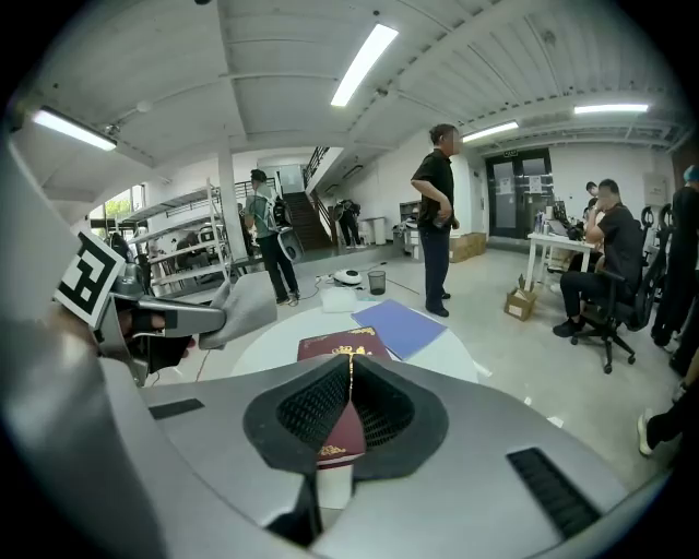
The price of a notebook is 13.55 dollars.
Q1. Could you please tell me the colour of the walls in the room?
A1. White

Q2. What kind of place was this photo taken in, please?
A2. An indoor office or workshop space

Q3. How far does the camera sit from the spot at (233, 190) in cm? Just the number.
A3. 236

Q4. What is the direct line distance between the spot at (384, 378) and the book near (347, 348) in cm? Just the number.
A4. 23

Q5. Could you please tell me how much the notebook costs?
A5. The notebook costs 13.55 dollars.

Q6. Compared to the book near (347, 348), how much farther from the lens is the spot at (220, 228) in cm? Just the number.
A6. 214

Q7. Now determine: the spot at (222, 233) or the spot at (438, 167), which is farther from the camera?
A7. spot at (222, 233)

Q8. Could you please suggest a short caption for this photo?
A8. Gripper at work in a busy workshop

